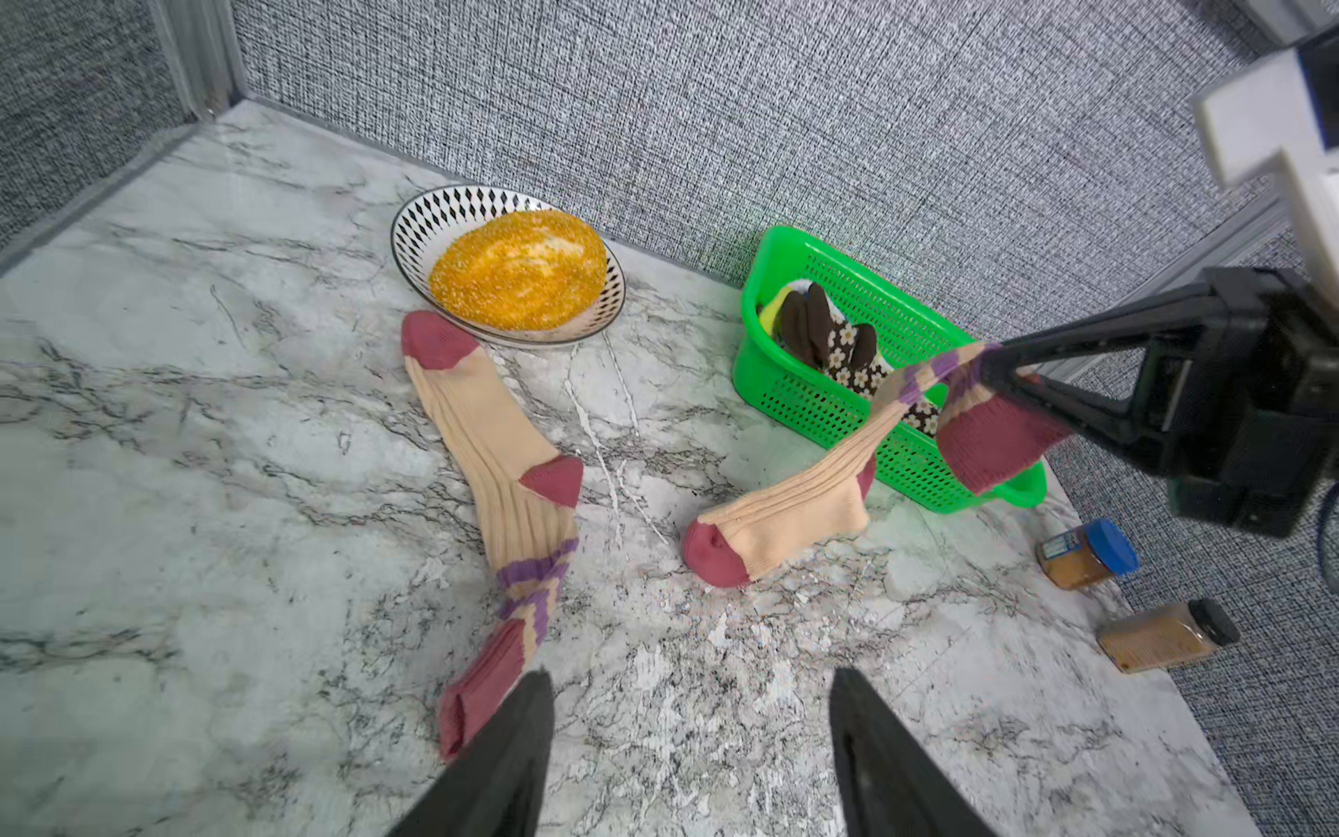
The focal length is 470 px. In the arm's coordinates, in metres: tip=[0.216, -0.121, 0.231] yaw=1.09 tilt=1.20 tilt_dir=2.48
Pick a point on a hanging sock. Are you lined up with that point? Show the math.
Hanging sock: at (796, 499)
Where the gripper would land if lowered straight down: (511, 782)
Gap right in the picture ≈ 0.141 m
Gap up in the picture ≈ 0.145 m
Picture right, in the arm's axes = (cos(yaw), sin(yaw)) = (cos(1.09), sin(1.09)) = (0.462, 0.887)
Picture up, in the arm's axes = (-sin(yaw), cos(yaw)) = (-0.887, 0.462)
Move = gap right · picture right + gap up · picture up = 0.141 · (0.462, 0.887) + 0.145 · (-0.887, 0.462) = (-0.063, 0.192) m
Target = tip + move = (0.216, -0.121) + (-0.063, 0.192) = (0.153, 0.071) m
Length of the move = √((-0.063)² + 0.192²) = 0.202 m
Lined up (within 0.02 m)? 0.202 ≥ 0.02, so no
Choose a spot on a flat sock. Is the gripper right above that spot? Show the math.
Flat sock: at (500, 464)
Where the gripper would land if lowered straight down: (511, 782)
Gap right in the picture ≈ -0.048 m
Gap up in the picture ≈ 0.175 m
Picture right, in the arm's axes = (cos(yaw), sin(yaw)) = (cos(1.09), sin(1.09)) = (0.462, 0.887)
Picture up, in the arm's axes = (-sin(yaw), cos(yaw)) = (-0.887, 0.462)
Move = gap right · picture right + gap up · picture up = -0.048 · (0.462, 0.887) + 0.175 · (-0.887, 0.462) = (-0.177, 0.038) m
Target = tip + move = (0.216, -0.121) + (-0.177, 0.038) = (0.039, -0.083) m
Length of the move = √((-0.177)² + 0.038²) = 0.181 m
Lined up (within 0.02 m)? 0.181 ≥ 0.02, so no
